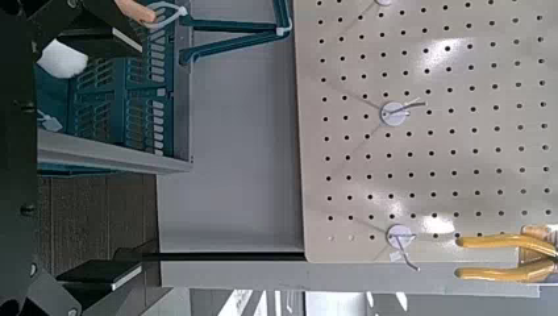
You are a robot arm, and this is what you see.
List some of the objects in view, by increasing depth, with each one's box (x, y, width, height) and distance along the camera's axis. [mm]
1. white cloth: [37, 40, 51, 39]; 294 mm
2. yellow handled pliers: [455, 234, 103, 49]; 307 mm
3. white pegboard: [295, 0, 263, 262]; 396 mm
4. white round hook: [387, 224, 28, 26]; 400 mm
5. white round hook: [380, 101, 29, 25]; 402 mm

